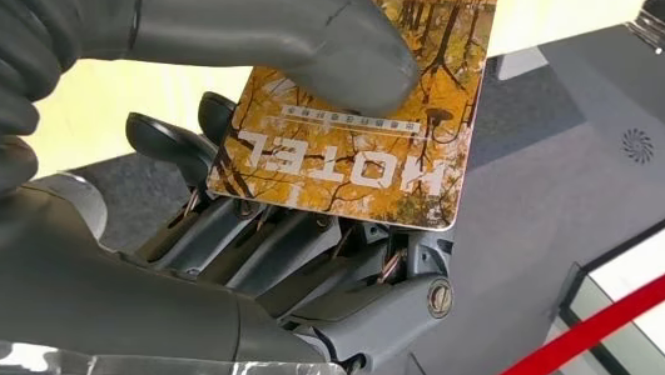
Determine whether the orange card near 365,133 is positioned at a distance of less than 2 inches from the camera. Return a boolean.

False

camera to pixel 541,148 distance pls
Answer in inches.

Roughly 82.6 inches.

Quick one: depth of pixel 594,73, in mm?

Estimated at 1304 millimetres.

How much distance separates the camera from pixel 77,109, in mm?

Somewhere near 295 millimetres.

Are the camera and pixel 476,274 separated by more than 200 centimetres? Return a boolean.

True

